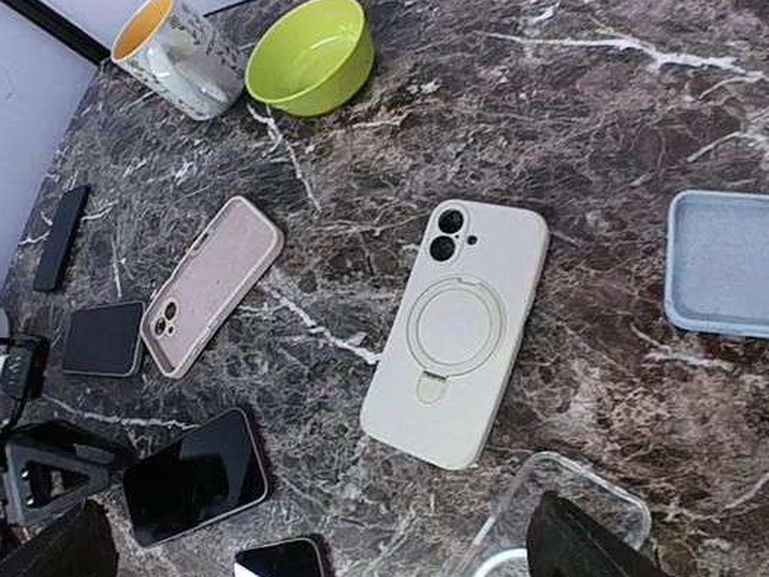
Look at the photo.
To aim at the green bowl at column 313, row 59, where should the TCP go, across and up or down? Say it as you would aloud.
left eight millimetres, up eighty-four millimetres
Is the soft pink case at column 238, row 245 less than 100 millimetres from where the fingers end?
no
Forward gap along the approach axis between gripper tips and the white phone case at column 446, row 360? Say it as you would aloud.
one hundred sixty-one millimetres
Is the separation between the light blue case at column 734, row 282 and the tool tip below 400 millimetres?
yes
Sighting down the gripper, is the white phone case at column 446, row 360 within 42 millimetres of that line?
no
